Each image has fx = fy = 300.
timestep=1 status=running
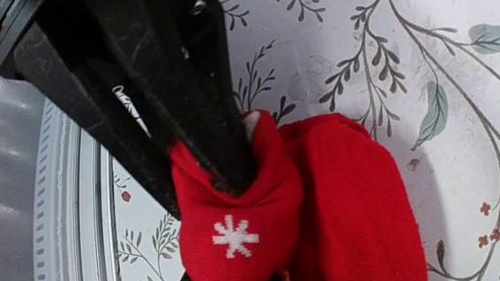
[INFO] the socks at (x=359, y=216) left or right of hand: right
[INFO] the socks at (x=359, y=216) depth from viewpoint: 7.7 centimeters
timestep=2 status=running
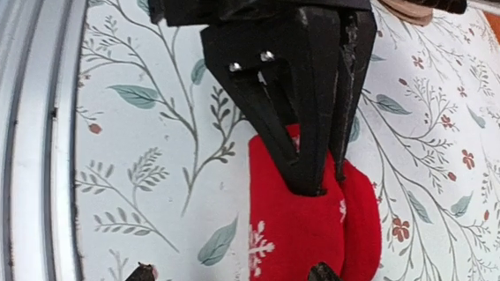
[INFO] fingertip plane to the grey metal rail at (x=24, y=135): 7.7 centimeters
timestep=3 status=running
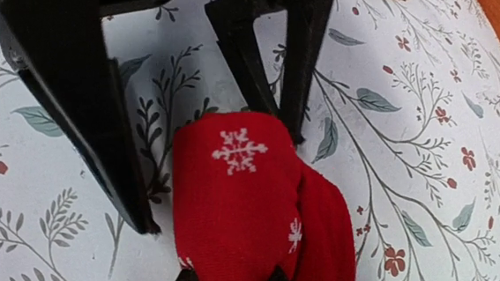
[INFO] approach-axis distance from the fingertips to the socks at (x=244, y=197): 0.7 centimeters
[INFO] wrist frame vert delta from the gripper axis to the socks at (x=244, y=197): up 3.1 centimeters
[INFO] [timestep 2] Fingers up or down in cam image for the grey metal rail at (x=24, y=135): up
